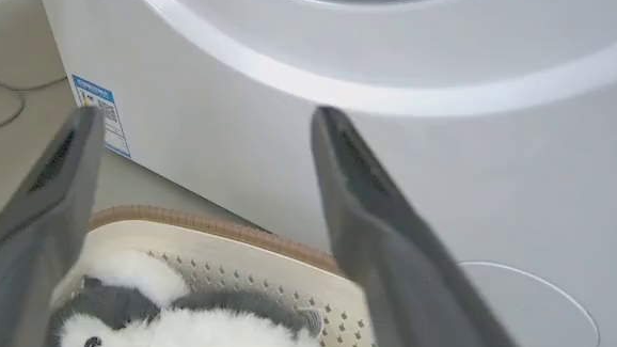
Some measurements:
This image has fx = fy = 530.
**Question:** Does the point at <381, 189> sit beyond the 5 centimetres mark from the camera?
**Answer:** yes

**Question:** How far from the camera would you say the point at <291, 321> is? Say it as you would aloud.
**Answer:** forty-one centimetres

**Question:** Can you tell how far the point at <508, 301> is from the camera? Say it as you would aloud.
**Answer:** forty-five centimetres

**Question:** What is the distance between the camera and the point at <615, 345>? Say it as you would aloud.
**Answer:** forty-three centimetres

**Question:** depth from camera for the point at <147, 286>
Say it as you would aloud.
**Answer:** forty-one centimetres

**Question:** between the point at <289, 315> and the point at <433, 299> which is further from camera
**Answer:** the point at <289, 315>

